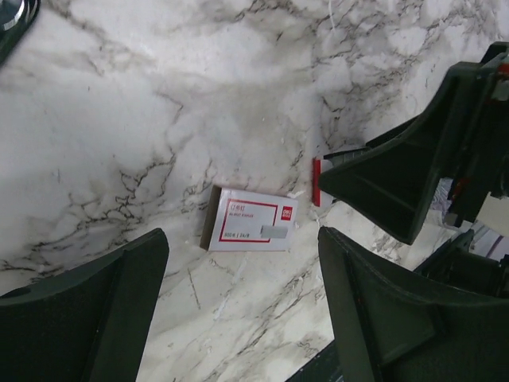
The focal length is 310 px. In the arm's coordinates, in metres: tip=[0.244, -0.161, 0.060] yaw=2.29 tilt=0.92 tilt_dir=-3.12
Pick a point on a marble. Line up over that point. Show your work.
Marble: pixel (138, 103)
Where the gripper would land: (193, 213)
Error right in the image ≈ -0.027 m
Error up in the image ≈ 0.061 m
Image right, in the arm's axes = (cos(yaw), sin(yaw)) = (cos(2.29), sin(2.29)) = (-0.659, 0.752)
Image up, in the arm's axes = (-sin(yaw), cos(yaw)) = (-0.752, -0.659)
Move = error right × image right + error up × image up = -0.027 × (-0.659, 0.752) + 0.061 × (-0.752, -0.659) = (-0.028, -0.061) m
Target = tip + move = (0.244, -0.161) + (-0.028, -0.061) = (0.216, -0.222) m
Distance to move = √((-0.028)² + (-0.061)²) = 0.067 m
Already lined up (within 0.02 m)? 0.067 ≥ 0.02, so no
